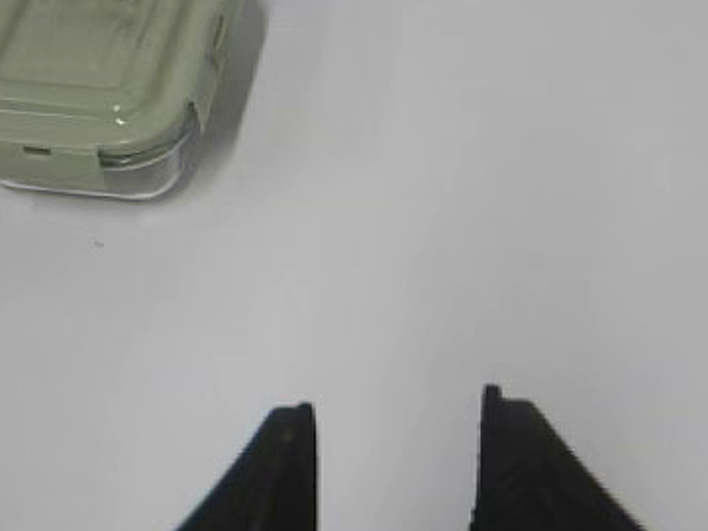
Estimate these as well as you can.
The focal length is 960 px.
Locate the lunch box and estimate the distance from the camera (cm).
(89, 44), 38.8 centimetres

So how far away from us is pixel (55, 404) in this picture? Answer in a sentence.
It's 36.7 centimetres away.

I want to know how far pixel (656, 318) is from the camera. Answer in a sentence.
It's 37.8 centimetres away.

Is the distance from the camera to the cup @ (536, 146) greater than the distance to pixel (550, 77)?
I can't find the cup in this picture.

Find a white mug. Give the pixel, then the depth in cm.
I can't answer that: there isn't a white mug in the photo.

